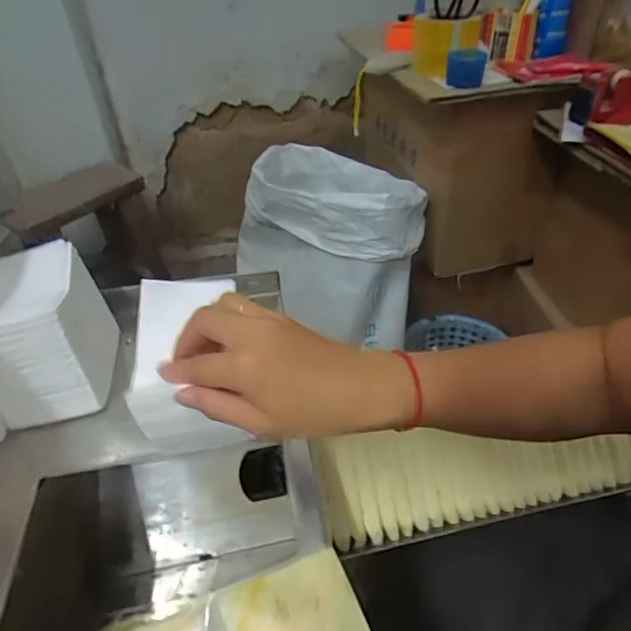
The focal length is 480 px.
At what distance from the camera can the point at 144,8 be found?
1157mm

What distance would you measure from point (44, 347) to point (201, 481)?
0.208 metres

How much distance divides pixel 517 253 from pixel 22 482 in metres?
1.039

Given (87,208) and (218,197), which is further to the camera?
(218,197)

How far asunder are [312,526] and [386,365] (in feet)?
0.393

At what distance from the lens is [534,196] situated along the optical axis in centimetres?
99.7

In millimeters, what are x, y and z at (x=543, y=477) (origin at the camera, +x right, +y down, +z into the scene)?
(210, 148, 447)

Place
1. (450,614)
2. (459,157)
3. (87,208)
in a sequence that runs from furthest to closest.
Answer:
(87,208)
(459,157)
(450,614)

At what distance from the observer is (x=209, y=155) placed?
5.272 feet

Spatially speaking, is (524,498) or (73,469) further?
(524,498)

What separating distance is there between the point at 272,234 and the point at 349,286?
0.205 m

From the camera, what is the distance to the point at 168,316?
1.146 feet

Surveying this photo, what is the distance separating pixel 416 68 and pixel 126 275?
1106mm

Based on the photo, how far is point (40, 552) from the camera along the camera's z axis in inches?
17.33

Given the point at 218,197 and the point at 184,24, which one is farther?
the point at 218,197

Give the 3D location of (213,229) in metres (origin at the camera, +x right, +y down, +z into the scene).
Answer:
(-0.378, -0.327, 1.781)

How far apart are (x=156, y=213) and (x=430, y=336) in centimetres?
104.1

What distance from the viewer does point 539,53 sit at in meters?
0.888

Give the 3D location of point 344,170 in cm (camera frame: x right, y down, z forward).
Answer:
(6.8, -34.1, 109.2)

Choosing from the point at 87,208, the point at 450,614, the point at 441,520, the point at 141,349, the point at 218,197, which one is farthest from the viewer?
the point at 218,197

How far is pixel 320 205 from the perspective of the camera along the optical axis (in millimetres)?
800

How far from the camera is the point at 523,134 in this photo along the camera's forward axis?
874 mm

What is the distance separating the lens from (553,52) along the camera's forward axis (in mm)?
882
